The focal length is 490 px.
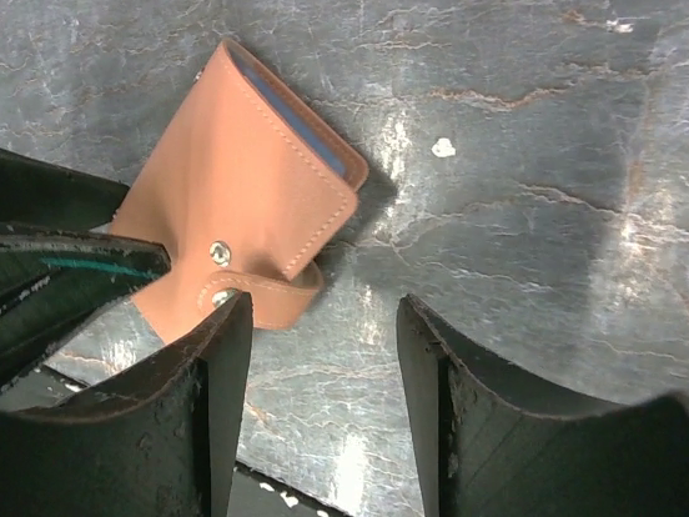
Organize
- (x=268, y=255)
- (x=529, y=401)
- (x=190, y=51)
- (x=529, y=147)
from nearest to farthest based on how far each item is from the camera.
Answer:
(x=529, y=401) → (x=529, y=147) → (x=268, y=255) → (x=190, y=51)

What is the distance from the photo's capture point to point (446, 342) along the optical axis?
106mm

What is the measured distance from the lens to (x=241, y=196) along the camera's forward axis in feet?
0.545

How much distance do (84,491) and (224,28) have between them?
0.554 ft

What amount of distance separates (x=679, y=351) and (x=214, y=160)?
0.155 m

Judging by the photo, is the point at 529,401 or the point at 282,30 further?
the point at 282,30

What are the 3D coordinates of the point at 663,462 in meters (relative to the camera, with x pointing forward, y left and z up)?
(0.039, -0.025, -0.016)

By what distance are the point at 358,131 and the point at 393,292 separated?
2.24 inches

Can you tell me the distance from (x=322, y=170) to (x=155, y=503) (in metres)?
0.107

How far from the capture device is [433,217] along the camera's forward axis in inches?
6.35

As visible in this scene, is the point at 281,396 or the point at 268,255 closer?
the point at 268,255

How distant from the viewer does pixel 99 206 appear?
0.667 ft

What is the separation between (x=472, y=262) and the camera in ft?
0.522

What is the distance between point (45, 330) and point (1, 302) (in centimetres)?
1.9

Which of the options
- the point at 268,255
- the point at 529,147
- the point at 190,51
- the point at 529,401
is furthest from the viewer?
the point at 190,51

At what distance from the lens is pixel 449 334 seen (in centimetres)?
11.2

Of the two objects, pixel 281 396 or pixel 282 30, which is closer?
pixel 282 30

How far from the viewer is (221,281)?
0.172 metres

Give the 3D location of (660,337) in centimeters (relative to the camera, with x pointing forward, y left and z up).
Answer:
(14.1, -9.0, -2.2)

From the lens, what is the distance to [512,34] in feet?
0.460

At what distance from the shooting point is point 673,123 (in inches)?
5.09

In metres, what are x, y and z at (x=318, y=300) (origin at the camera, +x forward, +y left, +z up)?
(0.186, 0.010, -0.016)

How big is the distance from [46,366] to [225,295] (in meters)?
0.172
